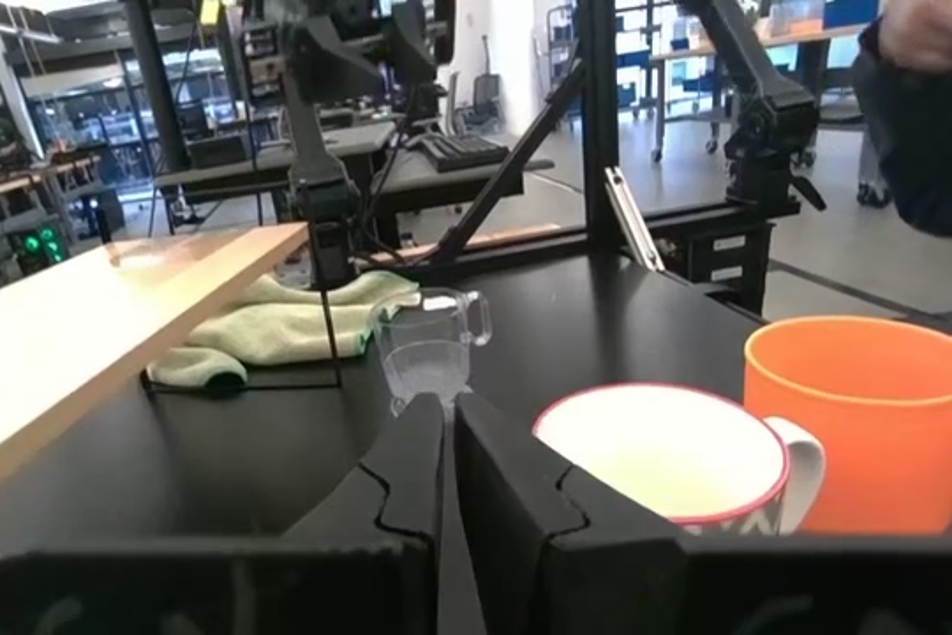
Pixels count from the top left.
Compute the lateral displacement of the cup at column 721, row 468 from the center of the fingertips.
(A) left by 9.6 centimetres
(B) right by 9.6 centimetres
(B) right by 9.6 centimetres
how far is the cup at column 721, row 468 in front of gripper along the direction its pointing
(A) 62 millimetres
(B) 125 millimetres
(A) 62 millimetres
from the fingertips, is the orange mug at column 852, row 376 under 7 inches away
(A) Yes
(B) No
(B) No
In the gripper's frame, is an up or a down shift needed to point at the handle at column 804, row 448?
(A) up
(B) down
(B) down
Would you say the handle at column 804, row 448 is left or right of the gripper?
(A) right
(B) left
(A) right
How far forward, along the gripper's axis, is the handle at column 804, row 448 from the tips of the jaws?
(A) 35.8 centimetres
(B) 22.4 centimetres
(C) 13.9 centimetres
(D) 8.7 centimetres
(D) 8.7 centimetres
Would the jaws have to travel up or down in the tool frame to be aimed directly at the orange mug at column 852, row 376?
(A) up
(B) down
(B) down
